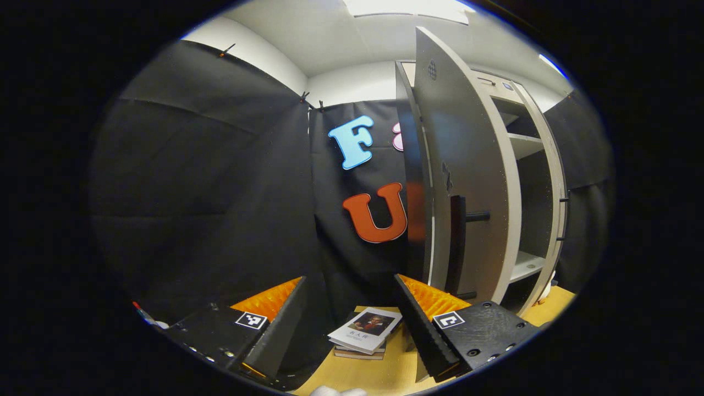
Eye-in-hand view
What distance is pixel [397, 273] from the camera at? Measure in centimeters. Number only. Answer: 89.4
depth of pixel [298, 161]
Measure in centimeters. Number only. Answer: 80.7
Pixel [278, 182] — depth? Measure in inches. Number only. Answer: 26.7
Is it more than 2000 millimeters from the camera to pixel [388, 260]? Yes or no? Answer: No.
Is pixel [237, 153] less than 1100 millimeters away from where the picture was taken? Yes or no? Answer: Yes.
